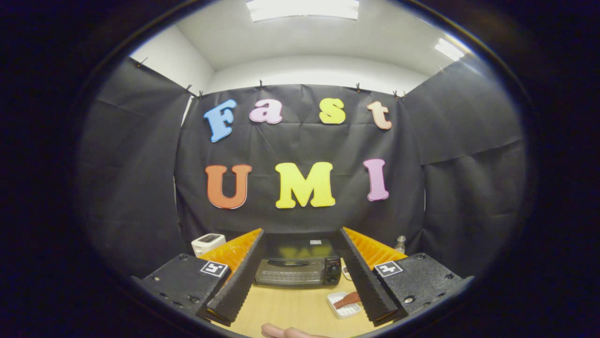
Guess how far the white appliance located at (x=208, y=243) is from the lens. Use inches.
21.6 inches
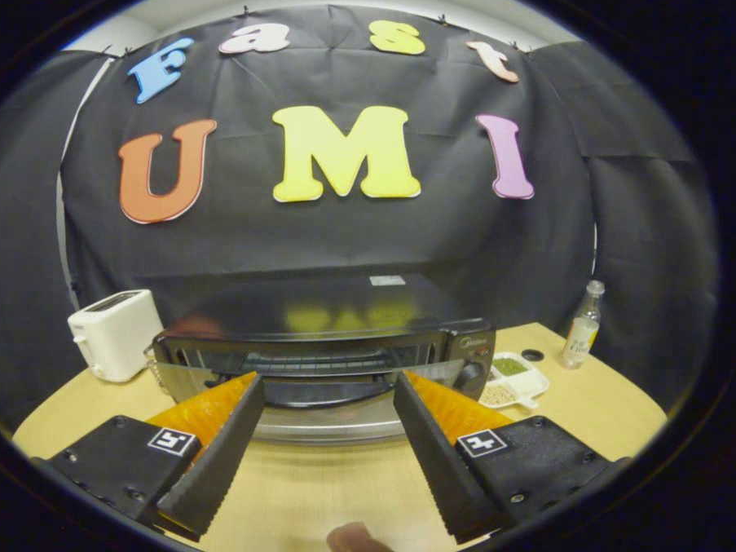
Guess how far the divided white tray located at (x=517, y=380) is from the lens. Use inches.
14.4 inches
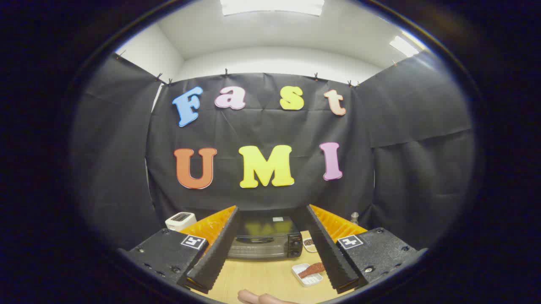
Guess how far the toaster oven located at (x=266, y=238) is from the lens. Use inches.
16.4 inches
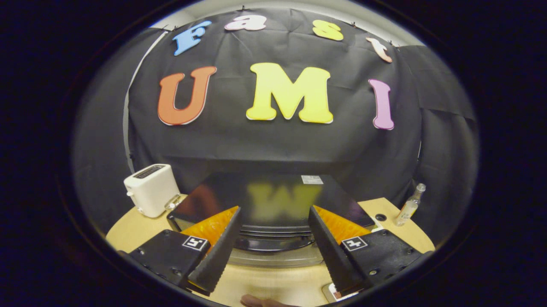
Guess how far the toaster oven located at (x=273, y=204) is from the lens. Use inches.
8.5 inches
